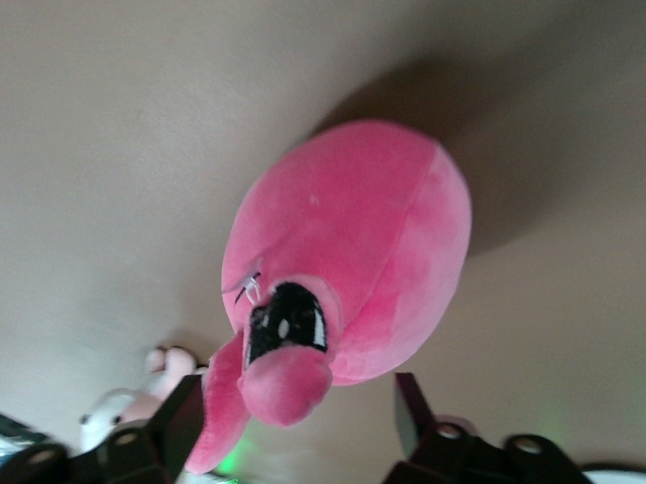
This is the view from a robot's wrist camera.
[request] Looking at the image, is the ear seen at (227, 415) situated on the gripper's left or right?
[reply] left
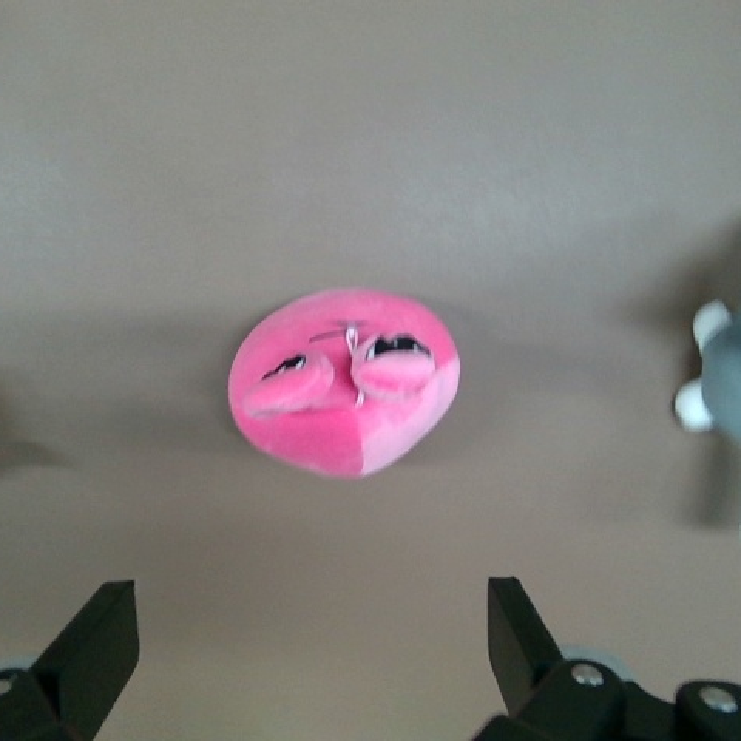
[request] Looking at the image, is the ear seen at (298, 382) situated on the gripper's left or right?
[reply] left
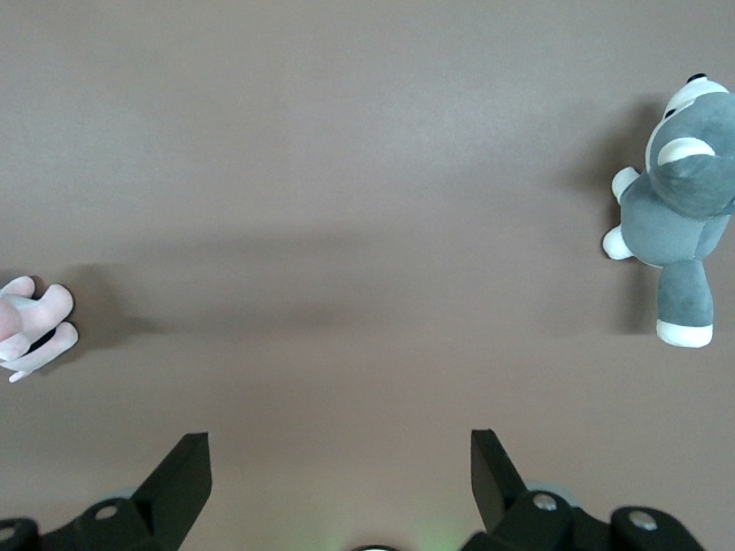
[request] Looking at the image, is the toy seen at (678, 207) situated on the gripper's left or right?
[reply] right
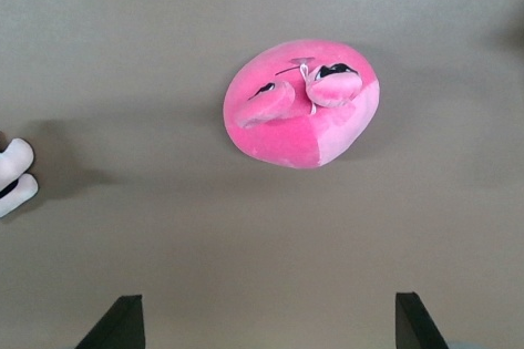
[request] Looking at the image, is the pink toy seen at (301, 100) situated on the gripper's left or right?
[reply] right
